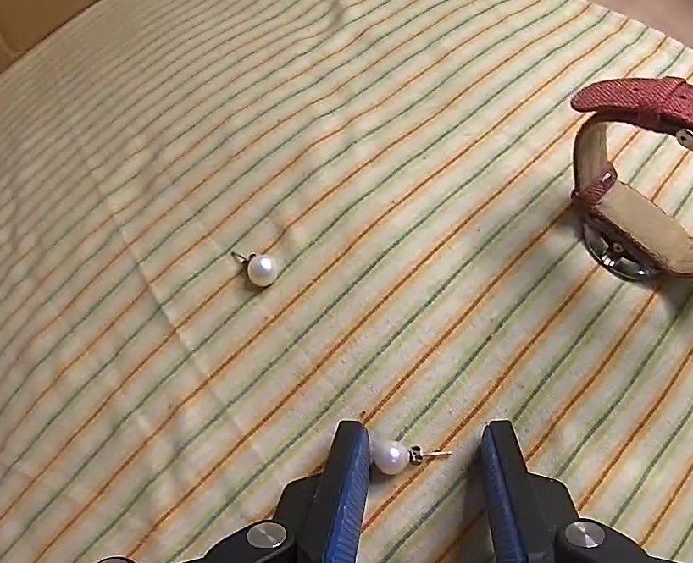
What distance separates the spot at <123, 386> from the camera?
14 centimetres
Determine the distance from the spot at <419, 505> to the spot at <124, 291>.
11 centimetres
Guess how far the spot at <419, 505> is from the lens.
11 centimetres
